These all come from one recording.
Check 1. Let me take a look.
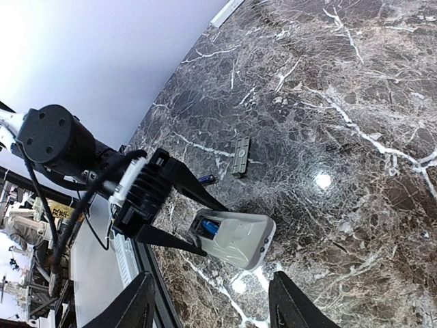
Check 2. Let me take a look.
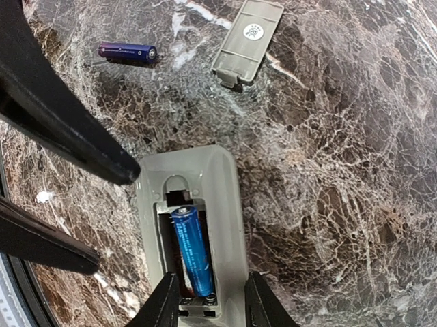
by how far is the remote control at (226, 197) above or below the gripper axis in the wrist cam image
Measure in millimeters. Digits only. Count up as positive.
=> 33
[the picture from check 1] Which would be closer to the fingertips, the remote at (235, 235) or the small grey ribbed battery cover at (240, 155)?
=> remote
